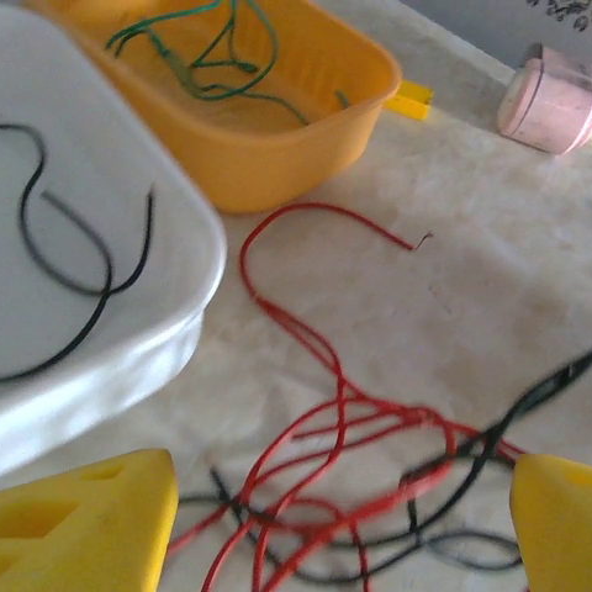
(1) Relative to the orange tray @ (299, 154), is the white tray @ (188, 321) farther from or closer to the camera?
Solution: closer
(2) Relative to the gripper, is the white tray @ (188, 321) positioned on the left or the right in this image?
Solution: left
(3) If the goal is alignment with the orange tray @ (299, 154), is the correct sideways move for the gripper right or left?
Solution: left
